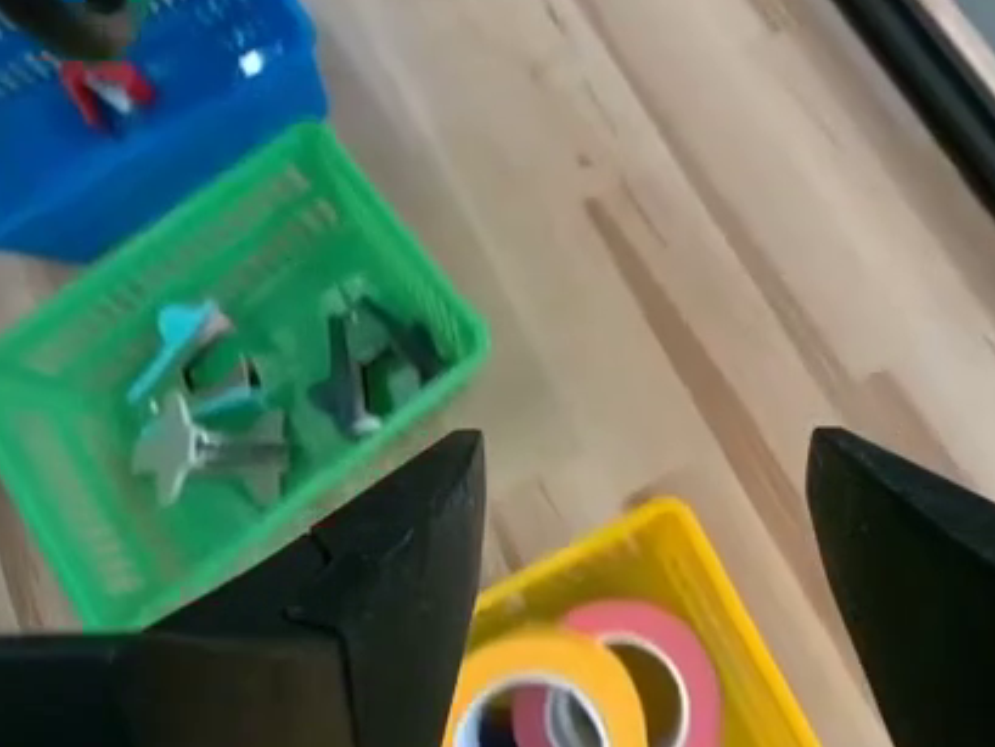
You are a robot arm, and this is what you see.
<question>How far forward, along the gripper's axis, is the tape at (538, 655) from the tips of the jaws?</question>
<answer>6.9 cm forward.</answer>
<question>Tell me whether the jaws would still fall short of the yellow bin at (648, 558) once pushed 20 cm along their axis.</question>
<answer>No</answer>
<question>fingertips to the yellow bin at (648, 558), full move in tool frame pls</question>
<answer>Shift 1.2 cm right, 11.8 cm down and 13.5 cm forward.</answer>
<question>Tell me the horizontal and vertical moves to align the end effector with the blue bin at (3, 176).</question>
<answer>That's 25.1 cm left and 0.0 cm up.</answer>
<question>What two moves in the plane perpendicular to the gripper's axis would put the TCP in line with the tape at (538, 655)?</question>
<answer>To line the gripper up with the tape at (538, 655) in its own frame, it should move 2.3 cm left and 10.0 cm down.</answer>
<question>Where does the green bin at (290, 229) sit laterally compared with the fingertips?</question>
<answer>12.7 cm left.</answer>
